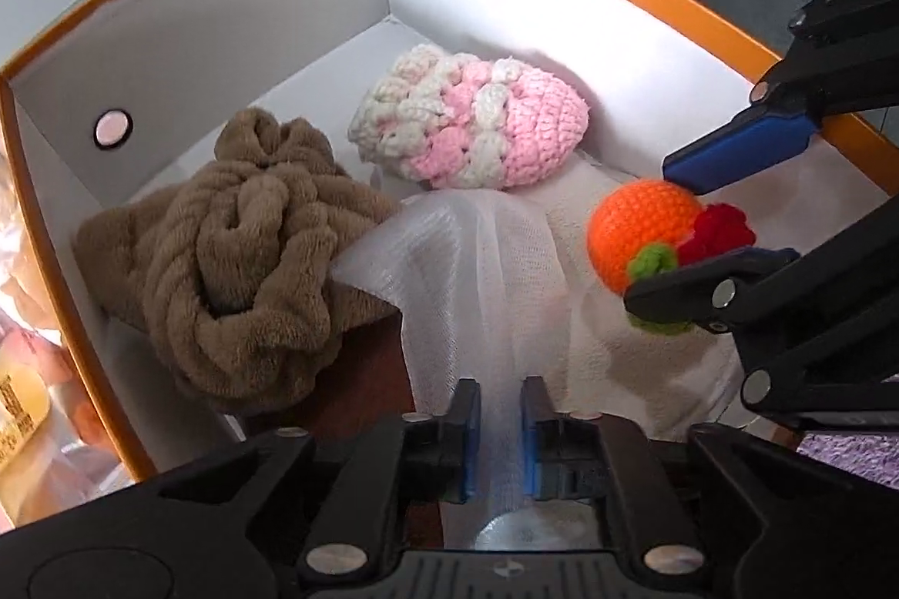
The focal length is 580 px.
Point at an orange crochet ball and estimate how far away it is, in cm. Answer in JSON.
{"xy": [643, 212], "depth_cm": 16.9}
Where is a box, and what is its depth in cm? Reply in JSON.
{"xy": [293, 0], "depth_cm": 26.3}
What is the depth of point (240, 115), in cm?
20.5
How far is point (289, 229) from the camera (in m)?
0.165
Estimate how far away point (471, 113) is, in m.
0.224
